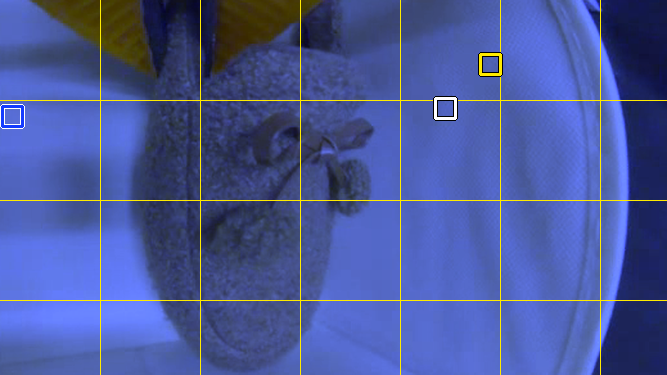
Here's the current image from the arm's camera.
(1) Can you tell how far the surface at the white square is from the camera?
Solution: roughly 0.150 m
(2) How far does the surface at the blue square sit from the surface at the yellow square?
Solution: roughly 0.183 m
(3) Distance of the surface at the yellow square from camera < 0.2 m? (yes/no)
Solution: yes
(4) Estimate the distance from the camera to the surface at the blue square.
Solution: roughly 0.127 m
